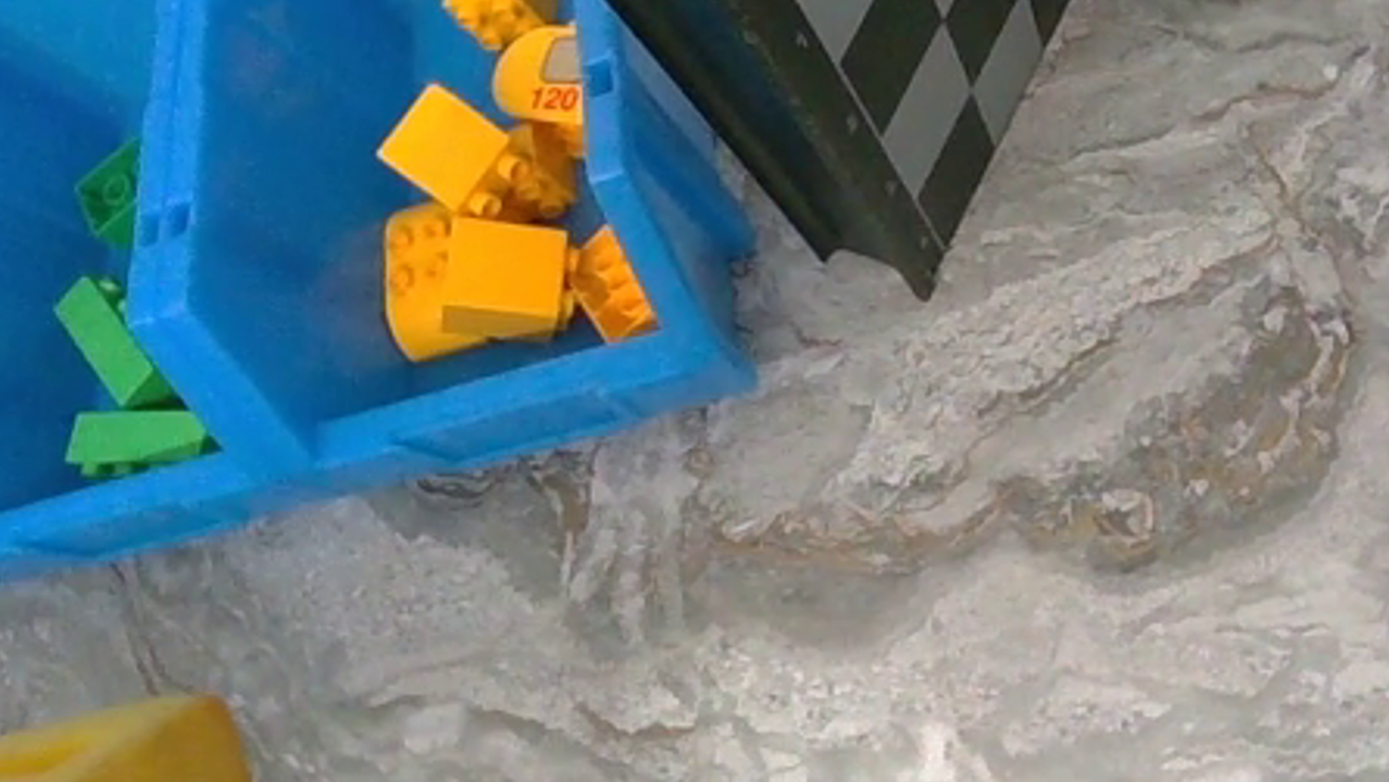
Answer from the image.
To fit around the yellow brick at <509, 269>, the fingers should spread 40 mm.
The yellow brick at <509, 269> appears at a camera distance of 409 mm.
The yellow brick at <509, 269> lies at a distance from the checkered board at <854, 23> of about 168 mm.
